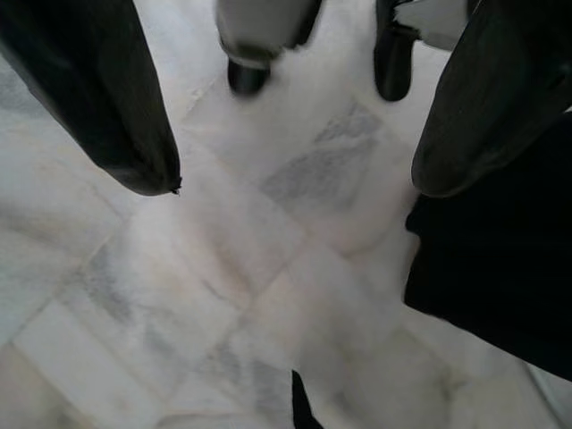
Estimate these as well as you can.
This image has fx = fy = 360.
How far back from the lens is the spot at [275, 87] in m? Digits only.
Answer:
0.619
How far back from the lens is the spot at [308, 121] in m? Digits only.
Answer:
0.637
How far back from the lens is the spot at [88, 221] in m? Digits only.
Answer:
0.616
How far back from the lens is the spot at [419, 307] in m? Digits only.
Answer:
0.691
